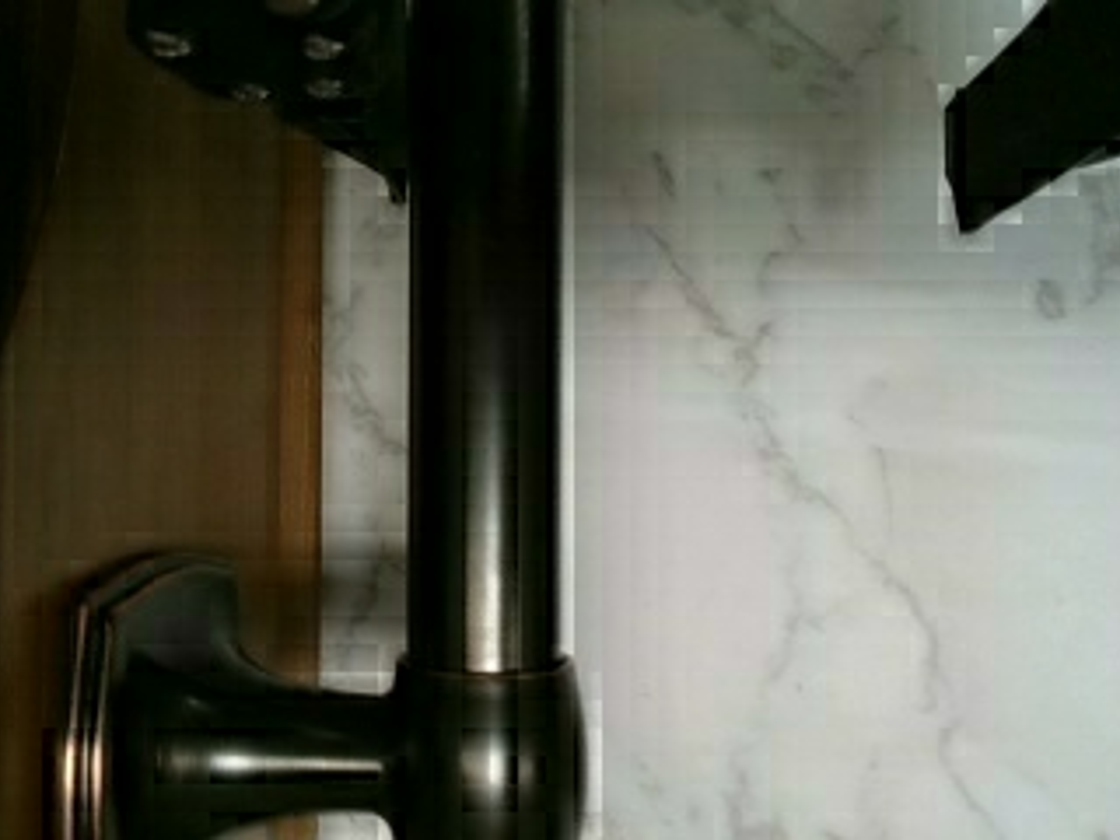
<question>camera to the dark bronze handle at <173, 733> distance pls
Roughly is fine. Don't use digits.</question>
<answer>Six inches.</answer>
